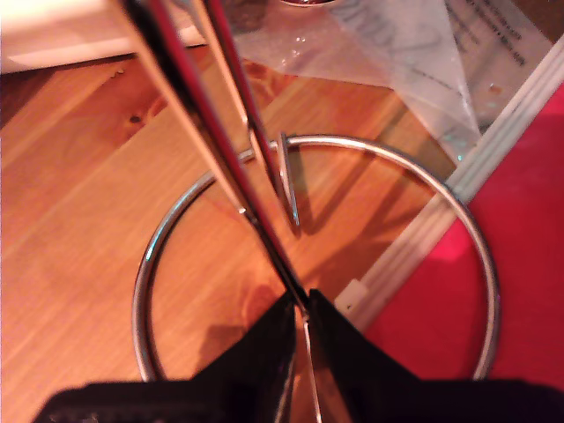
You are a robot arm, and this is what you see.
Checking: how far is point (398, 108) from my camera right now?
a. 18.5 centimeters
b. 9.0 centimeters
a. 18.5 centimeters
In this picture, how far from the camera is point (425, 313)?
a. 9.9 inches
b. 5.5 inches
b. 5.5 inches
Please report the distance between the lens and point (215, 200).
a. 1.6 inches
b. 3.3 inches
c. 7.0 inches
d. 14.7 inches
c. 7.0 inches
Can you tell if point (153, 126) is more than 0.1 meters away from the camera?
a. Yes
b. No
a. Yes
